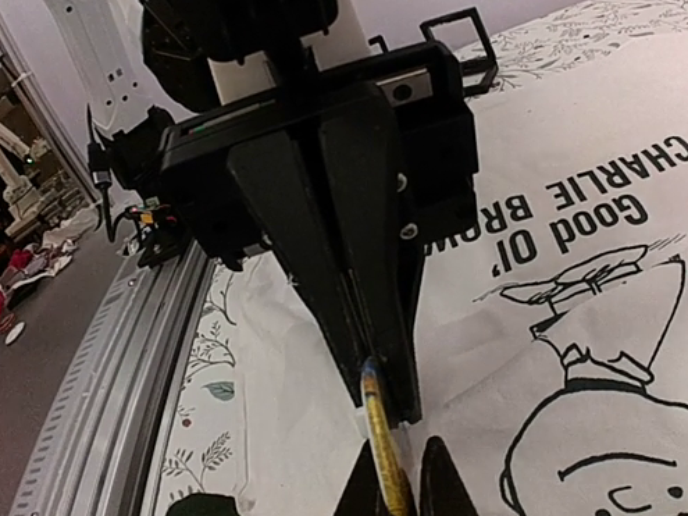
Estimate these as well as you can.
measured fingertip distance to the T-shirt seen at (628,333):
142 mm.
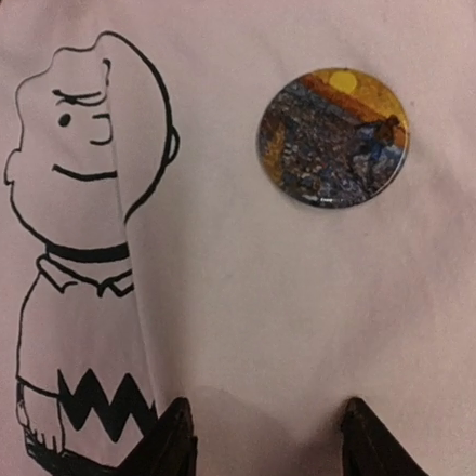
measured fingertip distance to the white T-shirt seen at (93,170):
100 mm.
